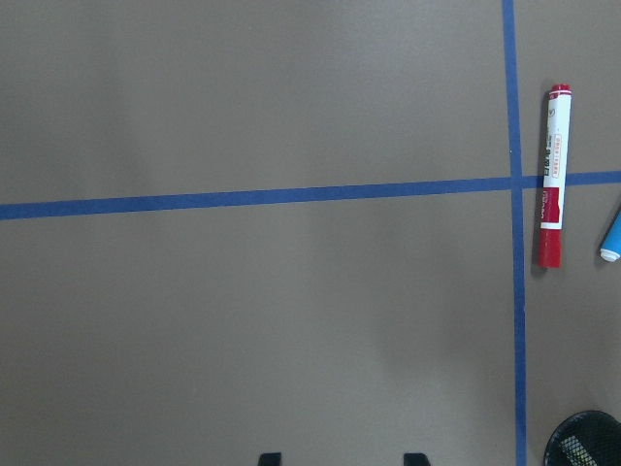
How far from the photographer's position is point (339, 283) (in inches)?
13.33

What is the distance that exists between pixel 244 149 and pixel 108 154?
0.091 metres

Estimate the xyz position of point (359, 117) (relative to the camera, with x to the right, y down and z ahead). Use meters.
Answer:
(0.036, -0.087, 0.333)

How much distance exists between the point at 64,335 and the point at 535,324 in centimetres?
35.8

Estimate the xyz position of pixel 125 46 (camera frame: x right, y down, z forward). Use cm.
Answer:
(-12.4, -12.7, 30.1)

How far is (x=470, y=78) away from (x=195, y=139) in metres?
0.213

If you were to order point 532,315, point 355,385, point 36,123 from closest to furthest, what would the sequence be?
point 36,123, point 355,385, point 532,315

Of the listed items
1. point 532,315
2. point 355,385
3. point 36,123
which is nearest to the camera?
point 36,123

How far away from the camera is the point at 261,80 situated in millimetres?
319

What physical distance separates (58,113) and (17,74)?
0.112 ft

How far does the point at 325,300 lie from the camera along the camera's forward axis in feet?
1.107

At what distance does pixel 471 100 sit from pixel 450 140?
0.115 feet

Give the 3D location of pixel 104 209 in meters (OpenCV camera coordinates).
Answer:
(-0.140, -0.017, 0.306)

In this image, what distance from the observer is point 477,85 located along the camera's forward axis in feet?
1.143

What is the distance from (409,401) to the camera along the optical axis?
0.355m

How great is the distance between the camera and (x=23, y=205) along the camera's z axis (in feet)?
0.974

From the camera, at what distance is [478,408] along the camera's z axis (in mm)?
366

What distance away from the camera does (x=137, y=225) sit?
0.310 m

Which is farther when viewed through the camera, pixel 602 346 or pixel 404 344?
pixel 602 346

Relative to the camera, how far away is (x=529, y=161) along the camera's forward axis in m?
0.360

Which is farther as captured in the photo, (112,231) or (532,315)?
(532,315)

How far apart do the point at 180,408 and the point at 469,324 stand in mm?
229
